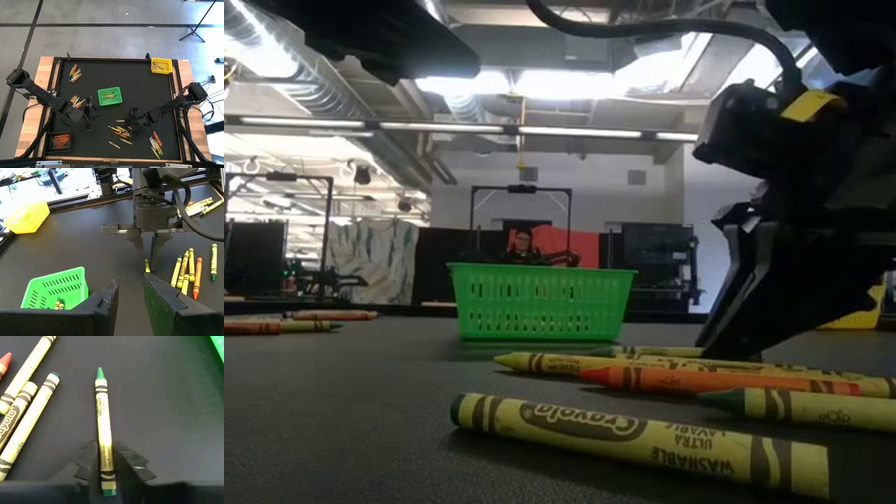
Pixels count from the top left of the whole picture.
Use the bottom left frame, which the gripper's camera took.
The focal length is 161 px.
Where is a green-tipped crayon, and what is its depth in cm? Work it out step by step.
Location: (102, 409)
Edges: (98, 367), (109, 496)
Apparent size = √((109 − 98)² + (496 − 367)²) = 129 px
Physical size ≈ 9.4 cm
Depth = focal length × physical size / apparent size = 161 × 9.4 / 129 = 11.7 cm
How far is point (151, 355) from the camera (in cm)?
14.3
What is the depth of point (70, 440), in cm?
11.1
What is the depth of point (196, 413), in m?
0.13
